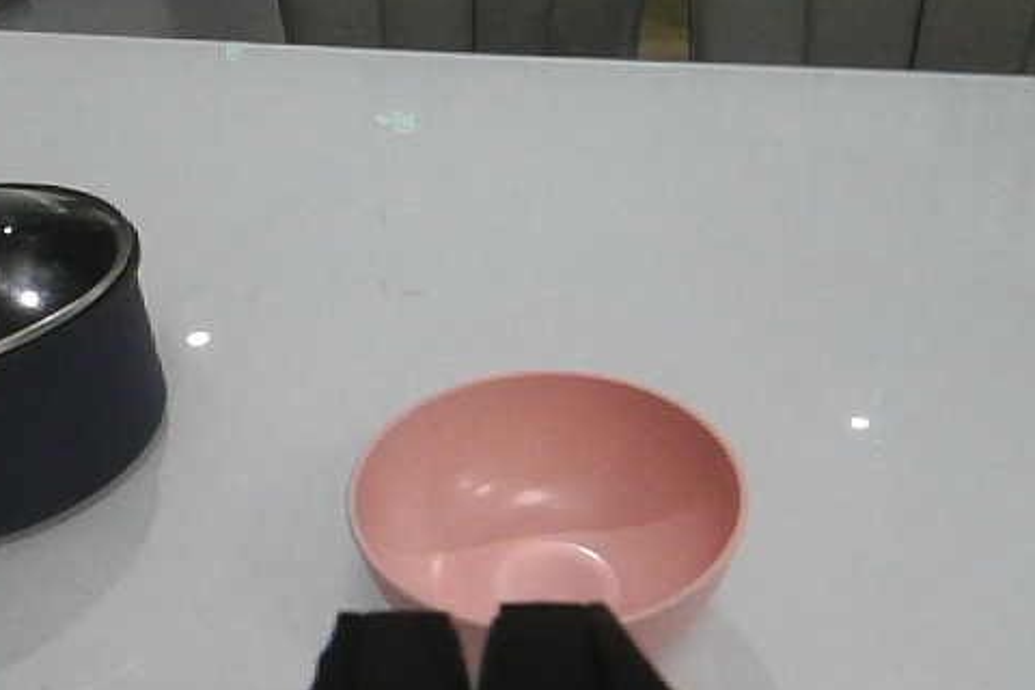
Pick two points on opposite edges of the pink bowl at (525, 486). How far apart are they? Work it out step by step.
Physical size ≈ 13.0 cm
Edges: (350, 517), (744, 508)
Apparent size = √((744 - 350)² + (517 - 508)²) = 394 px
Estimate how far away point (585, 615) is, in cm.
10.9
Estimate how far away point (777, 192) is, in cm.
66.0
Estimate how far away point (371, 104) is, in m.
0.835
